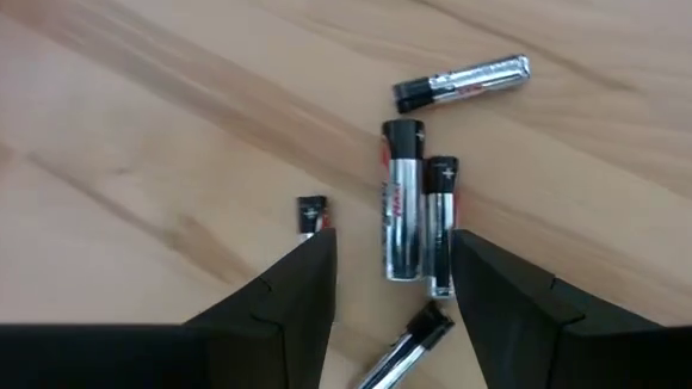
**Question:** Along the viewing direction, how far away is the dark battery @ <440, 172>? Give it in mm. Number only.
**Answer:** 119

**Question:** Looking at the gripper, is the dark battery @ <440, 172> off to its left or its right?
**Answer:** right

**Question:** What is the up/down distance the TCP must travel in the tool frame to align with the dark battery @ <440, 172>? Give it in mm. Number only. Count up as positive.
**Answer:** 16

